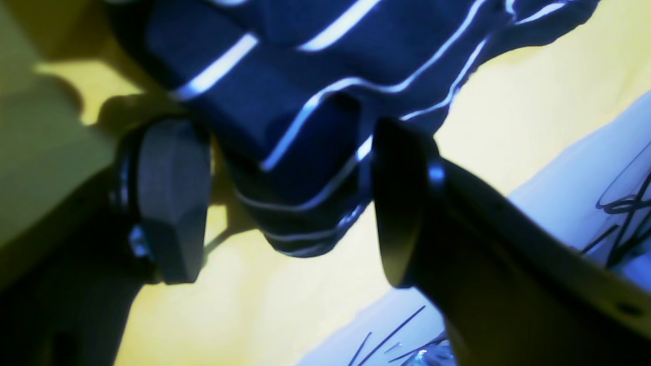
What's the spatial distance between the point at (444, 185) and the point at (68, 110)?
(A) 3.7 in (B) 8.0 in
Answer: (A)
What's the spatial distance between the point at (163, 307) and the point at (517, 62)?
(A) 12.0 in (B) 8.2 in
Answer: (B)
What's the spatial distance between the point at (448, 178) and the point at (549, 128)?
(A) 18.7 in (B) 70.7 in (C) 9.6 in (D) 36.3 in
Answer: (C)
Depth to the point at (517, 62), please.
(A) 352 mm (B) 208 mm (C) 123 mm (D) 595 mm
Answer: (B)
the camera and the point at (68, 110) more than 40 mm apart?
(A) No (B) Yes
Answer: (B)
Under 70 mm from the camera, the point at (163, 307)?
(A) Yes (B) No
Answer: (B)
